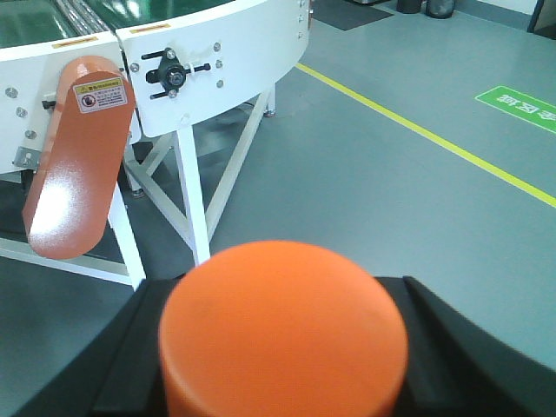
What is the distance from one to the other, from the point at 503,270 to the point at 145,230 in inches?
49.15

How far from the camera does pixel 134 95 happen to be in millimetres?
754

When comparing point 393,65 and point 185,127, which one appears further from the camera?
point 393,65

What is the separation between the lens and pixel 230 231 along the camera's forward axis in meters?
1.531

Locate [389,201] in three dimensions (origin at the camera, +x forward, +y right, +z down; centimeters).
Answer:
(169.0, 42.8, 2.7)

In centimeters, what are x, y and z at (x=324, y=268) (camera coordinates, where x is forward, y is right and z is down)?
(6.1, 0.6, 1.0)

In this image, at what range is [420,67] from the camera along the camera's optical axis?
2695 millimetres

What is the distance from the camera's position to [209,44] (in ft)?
2.814

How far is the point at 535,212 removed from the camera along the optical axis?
5.619 feet

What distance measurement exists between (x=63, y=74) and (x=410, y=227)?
1.236 meters

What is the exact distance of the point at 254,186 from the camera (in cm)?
172.2

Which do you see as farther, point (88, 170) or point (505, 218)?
point (505, 218)

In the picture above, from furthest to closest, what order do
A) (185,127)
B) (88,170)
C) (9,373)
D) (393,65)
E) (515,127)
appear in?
(393,65), (515,127), (9,373), (185,127), (88,170)

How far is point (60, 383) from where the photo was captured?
0.075 m

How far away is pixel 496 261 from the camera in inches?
59.79

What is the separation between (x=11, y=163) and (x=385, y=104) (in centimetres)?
190.2

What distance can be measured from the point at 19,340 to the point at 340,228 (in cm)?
108.2
